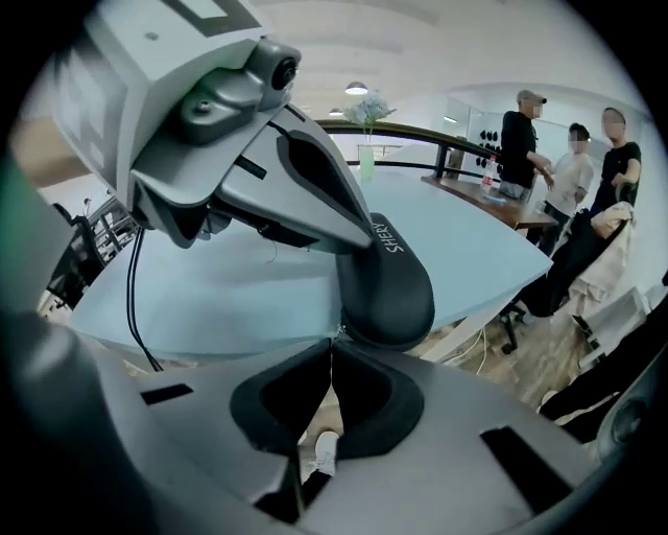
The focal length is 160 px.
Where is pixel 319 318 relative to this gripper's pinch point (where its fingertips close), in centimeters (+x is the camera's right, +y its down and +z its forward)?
(-0.5, -0.6, 2.4)

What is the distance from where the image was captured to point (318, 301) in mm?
144

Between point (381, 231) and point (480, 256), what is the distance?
19.6cm

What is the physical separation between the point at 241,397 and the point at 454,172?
1.437m

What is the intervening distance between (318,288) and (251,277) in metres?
0.083

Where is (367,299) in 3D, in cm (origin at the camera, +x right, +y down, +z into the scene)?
(2.0, 2.1, 9.1)

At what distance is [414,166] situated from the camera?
844 mm

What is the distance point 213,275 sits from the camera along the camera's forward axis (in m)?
0.174

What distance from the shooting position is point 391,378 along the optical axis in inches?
1.69

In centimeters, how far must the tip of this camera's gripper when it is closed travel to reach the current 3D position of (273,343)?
4.2

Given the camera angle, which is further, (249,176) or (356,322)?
(356,322)

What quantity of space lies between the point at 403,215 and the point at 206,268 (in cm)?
35.5

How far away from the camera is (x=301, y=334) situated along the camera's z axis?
118mm

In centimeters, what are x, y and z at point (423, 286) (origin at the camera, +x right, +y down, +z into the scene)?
(5.4, 1.4, 8.8)

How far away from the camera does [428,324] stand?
0.272 feet

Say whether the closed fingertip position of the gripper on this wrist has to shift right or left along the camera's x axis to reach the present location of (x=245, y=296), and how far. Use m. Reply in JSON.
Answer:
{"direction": "left", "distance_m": 0.084}

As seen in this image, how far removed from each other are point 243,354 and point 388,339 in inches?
4.26

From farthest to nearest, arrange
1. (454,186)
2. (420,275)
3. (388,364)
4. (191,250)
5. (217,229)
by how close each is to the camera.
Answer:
1. (454,186)
2. (191,250)
3. (217,229)
4. (420,275)
5. (388,364)

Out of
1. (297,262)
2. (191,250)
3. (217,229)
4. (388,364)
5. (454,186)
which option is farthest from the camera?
(454,186)

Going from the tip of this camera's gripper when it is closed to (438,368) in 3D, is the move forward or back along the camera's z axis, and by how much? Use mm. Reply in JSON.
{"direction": "back", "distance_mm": 62}

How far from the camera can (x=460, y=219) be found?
288 mm

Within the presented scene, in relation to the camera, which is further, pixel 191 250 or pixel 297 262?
pixel 191 250

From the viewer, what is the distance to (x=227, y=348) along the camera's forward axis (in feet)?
0.348

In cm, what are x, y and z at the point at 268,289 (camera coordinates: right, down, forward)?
(-6.8, 2.7, 15.5)

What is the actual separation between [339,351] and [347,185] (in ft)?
0.373

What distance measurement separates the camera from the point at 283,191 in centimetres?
7.8

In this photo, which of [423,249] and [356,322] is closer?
[356,322]
